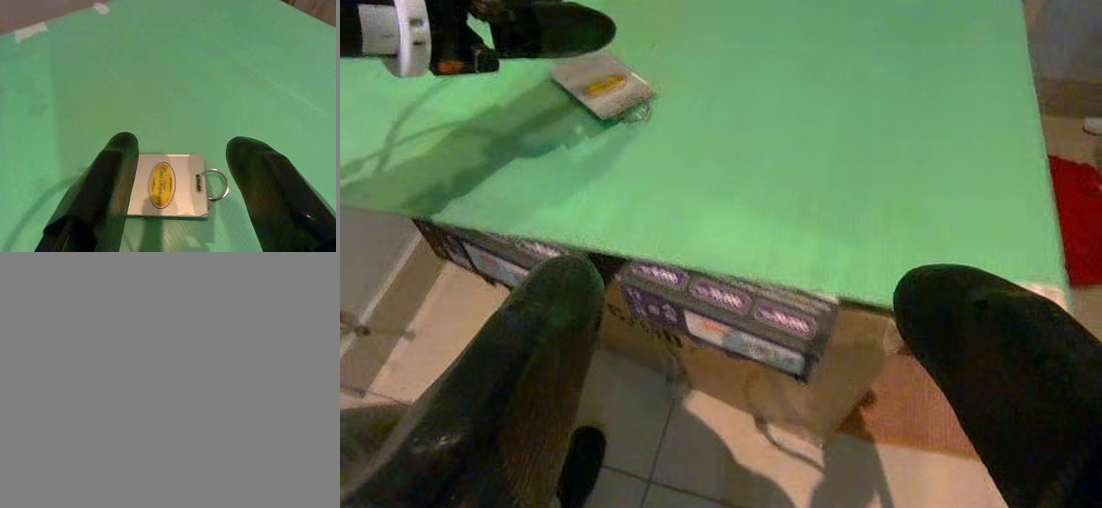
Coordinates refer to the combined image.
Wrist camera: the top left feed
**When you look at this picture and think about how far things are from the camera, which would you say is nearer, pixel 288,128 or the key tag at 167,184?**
the key tag at 167,184

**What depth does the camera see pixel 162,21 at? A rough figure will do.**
0.32 m

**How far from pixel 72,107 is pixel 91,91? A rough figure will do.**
0.03 m

